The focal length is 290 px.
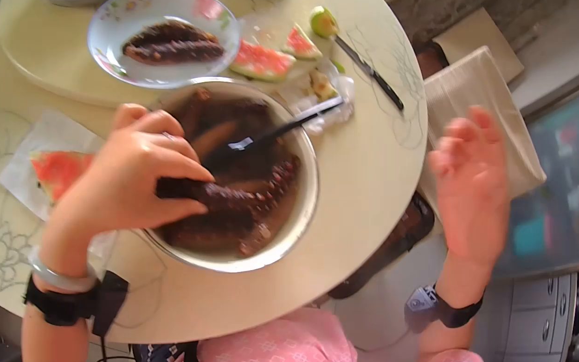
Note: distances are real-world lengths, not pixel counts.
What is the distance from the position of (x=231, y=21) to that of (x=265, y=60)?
7.5 cm

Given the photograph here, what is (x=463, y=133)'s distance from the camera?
19.5 cm

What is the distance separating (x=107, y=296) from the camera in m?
0.21

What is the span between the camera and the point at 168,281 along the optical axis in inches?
11.36

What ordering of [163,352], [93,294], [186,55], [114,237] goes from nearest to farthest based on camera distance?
1. [93,294]
2. [114,237]
3. [186,55]
4. [163,352]

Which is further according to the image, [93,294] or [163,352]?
[163,352]

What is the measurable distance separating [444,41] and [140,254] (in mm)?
1644

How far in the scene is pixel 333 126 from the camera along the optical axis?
45.2 cm

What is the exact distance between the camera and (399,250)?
0.83 m

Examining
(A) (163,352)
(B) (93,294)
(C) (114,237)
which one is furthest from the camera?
(A) (163,352)

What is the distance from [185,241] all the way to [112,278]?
0.278ft

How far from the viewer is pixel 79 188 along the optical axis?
0.17 meters

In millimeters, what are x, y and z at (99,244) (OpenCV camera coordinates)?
(-209, 72, 261)

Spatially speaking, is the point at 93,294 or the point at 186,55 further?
the point at 186,55

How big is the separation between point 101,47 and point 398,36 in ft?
2.28

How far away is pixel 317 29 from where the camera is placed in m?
0.45

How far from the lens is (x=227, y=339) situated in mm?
364

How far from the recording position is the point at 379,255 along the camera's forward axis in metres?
0.77

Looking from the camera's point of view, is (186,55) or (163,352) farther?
(163,352)

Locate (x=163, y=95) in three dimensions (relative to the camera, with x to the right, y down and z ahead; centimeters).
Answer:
(-12.8, -9.0, 26.5)

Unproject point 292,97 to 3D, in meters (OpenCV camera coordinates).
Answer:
(0.007, -0.131, 0.435)

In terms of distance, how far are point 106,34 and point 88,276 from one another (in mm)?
290

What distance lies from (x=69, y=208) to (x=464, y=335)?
1.455 feet
